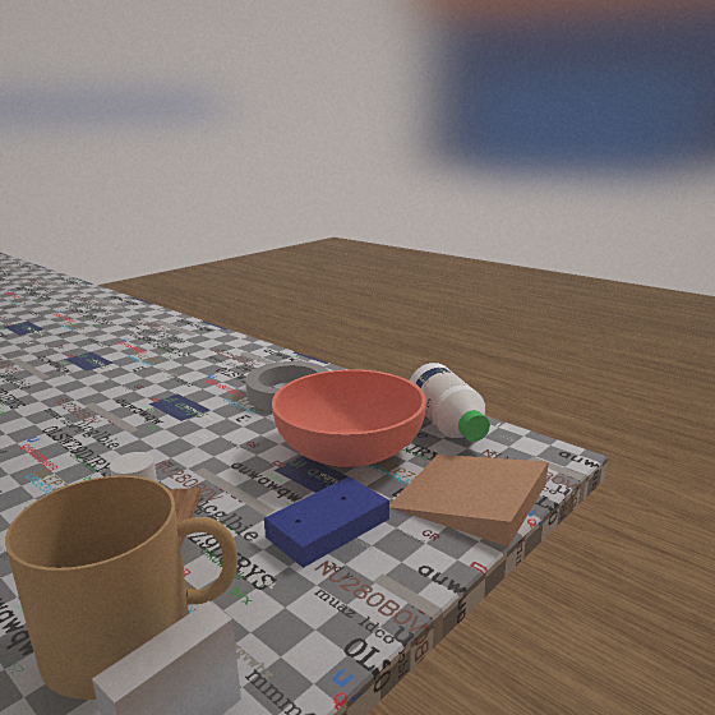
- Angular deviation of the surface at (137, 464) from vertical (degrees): 89
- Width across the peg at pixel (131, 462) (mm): 36
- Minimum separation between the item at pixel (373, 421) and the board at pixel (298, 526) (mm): 16
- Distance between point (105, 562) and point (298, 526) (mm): 184
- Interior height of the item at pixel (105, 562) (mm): 95
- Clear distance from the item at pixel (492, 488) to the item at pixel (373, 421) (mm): 29
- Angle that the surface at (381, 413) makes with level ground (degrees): 44
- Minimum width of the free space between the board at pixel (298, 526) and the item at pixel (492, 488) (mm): 12
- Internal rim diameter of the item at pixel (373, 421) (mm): 150
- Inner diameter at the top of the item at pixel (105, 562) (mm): 95
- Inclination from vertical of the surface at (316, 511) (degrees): 90
